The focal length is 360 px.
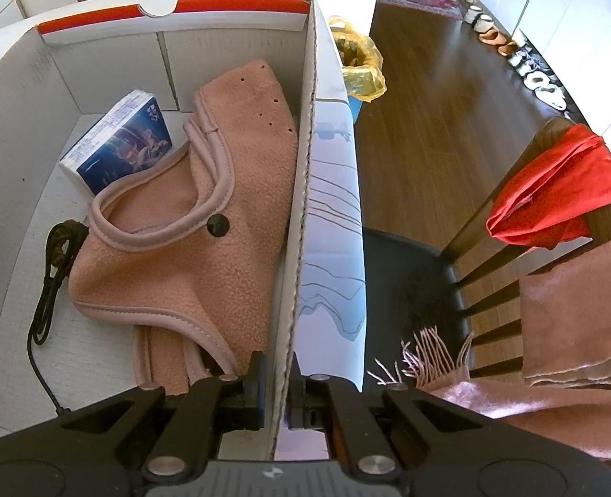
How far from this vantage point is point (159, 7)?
17.5 centimetres

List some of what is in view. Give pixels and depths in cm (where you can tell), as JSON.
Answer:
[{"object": "blue book", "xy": [122, 147], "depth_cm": 19.5}, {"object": "pink fleece garment", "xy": [198, 224], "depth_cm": 16.6}, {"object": "black cable", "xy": [50, 271]}]

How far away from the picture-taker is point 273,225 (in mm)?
188

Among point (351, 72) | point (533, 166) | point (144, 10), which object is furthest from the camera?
point (351, 72)

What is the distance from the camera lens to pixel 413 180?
1166mm

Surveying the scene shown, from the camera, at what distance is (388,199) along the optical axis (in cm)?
112.0

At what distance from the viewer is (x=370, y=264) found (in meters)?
0.563

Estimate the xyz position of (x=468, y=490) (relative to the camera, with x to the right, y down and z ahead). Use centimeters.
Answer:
(2.8, 3.8, 4.4)

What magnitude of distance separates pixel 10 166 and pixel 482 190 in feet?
4.357

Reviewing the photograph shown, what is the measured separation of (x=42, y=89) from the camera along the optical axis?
194mm

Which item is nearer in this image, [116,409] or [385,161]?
[116,409]

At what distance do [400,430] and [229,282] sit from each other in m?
0.113

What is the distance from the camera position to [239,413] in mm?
80

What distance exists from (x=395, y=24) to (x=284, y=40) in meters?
1.936

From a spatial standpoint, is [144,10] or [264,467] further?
[144,10]

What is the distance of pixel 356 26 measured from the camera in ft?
3.581

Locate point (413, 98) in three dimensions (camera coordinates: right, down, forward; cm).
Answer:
(46.6, -63.8, 137.7)

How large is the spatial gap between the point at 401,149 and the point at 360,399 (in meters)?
1.258
